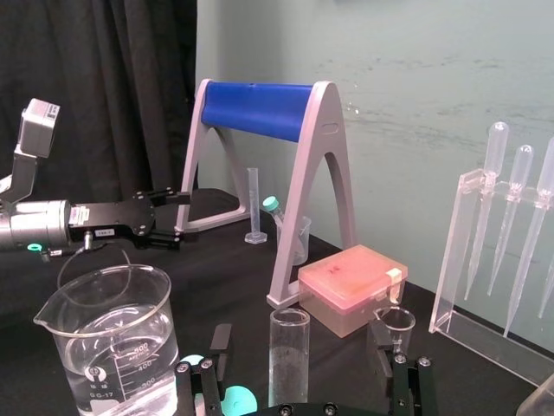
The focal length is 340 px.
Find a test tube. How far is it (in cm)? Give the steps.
Position in the image: (254, 237)
Edge pixels: (256, 168), (256, 243)
Size in the image = 243 - 168 = 75 px
Physical size ≈ 13.6 cm
Distance = focal length · physical size / size in the image = 340 · 13.6 / 75 = 61.7 cm
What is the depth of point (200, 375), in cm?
14.5
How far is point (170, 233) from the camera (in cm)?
41.8
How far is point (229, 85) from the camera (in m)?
0.533
